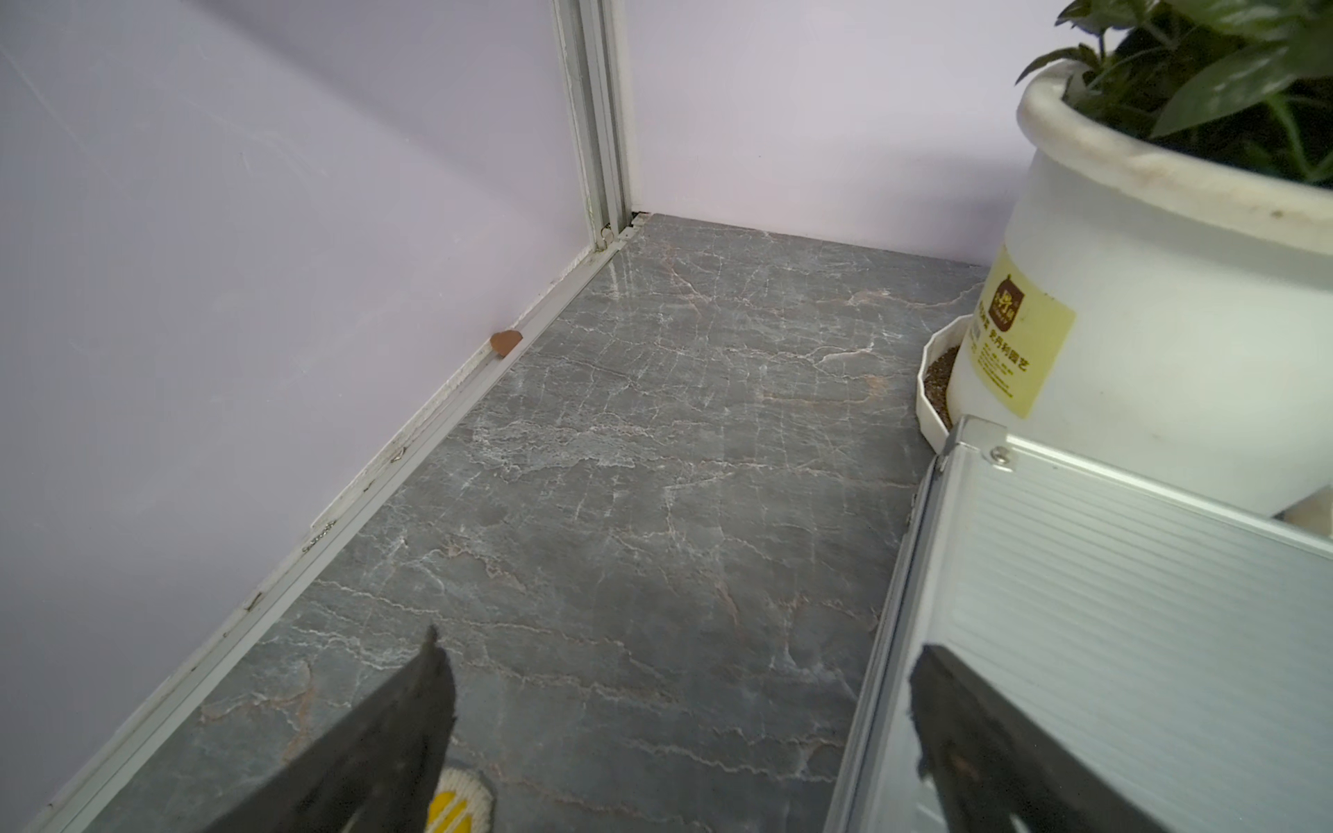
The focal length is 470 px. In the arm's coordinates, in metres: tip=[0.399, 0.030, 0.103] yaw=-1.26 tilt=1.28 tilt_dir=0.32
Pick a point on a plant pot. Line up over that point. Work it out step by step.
Plant pot: pixel (1145, 351)
Going straight down, the gripper lands at: (679, 778)
Offset right in the image ≈ 0.152 m
Offset up in the image ≈ 0.085 m
Image right, in the arm's axes = (cos(yaw), sin(yaw)) = (cos(-1.26), sin(-1.26)) = (0.306, -0.952)
Image up, in the arm's axes = (-sin(yaw), cos(yaw)) = (0.952, 0.306)
Move = offset right × image right + offset up × image up = 0.152 × (0.306, -0.952) + 0.085 × (0.952, 0.306) = (0.127, -0.119) m
New position = tip + move = (0.399, 0.030) + (0.127, -0.119) = (0.526, -0.089) m
Distance to move = √(0.127² + (-0.119)²) = 0.174 m
Already lined up (within 0.02 m)? 0.174 ≥ 0.02, so no
